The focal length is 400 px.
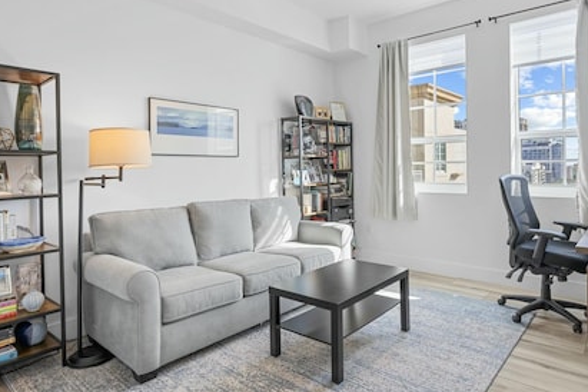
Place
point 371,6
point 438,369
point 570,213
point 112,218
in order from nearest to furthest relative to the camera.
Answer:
point 438,369
point 112,218
point 570,213
point 371,6

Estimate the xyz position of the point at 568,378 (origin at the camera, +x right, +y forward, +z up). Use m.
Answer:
(1.49, 2.15, -0.98)

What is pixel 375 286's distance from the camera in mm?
2453

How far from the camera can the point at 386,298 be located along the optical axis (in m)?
2.86

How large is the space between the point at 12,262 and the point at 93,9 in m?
1.83

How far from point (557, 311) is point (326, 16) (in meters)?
3.58

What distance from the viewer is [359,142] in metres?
4.82

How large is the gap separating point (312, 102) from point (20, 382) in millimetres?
3613

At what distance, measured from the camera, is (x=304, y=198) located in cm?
447

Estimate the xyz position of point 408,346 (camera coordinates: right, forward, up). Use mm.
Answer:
(739, 2586, -958)

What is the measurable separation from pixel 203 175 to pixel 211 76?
92 centimetres

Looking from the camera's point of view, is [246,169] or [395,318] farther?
[246,169]

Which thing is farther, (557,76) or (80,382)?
(557,76)

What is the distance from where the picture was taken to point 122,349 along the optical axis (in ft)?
7.87

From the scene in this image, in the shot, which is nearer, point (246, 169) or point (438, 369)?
point (438, 369)

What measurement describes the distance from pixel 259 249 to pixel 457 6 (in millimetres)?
3123

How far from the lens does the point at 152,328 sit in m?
2.27

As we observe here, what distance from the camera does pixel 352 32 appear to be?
14.4 ft

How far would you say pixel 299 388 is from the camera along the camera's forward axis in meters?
2.16

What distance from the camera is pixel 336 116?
4718 mm

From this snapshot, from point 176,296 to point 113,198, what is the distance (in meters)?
1.16

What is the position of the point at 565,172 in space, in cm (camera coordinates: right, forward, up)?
(248, 350, 22)

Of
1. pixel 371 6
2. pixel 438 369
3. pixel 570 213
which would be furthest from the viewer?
pixel 371 6
